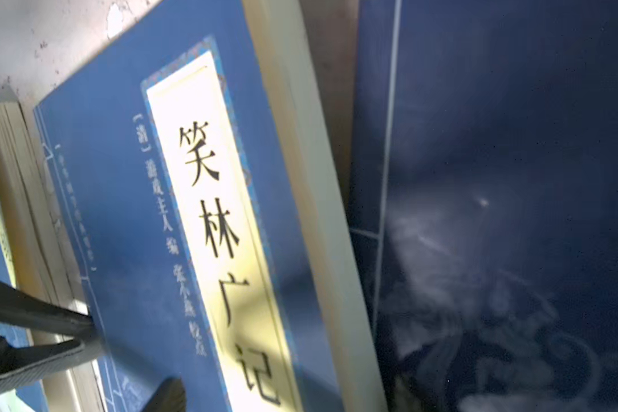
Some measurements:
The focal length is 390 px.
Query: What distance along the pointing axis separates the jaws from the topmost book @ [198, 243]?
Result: About 2.0 centimeters, forward only.
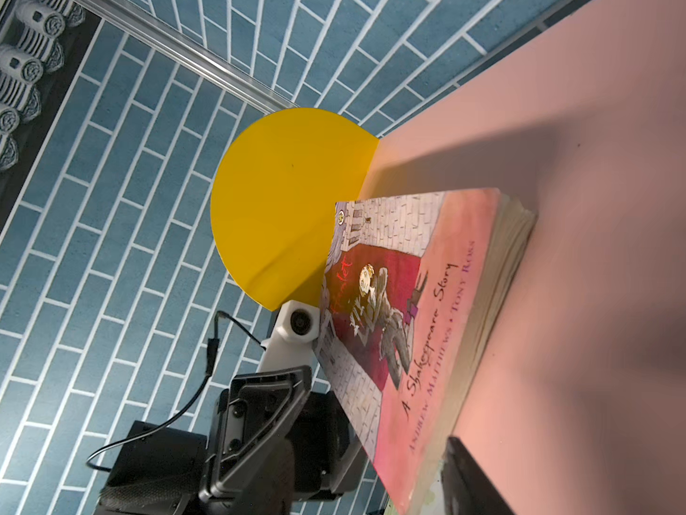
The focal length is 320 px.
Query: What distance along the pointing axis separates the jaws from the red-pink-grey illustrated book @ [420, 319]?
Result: About 6.7 centimeters, forward only.
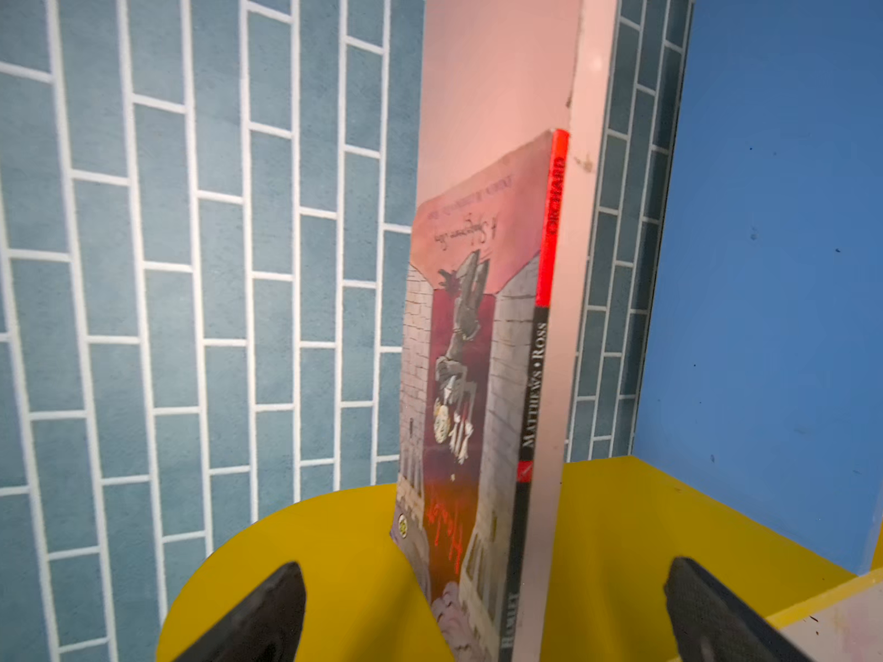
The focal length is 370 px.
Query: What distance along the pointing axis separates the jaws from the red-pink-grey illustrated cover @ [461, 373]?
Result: About 7.0 centimeters, forward only.
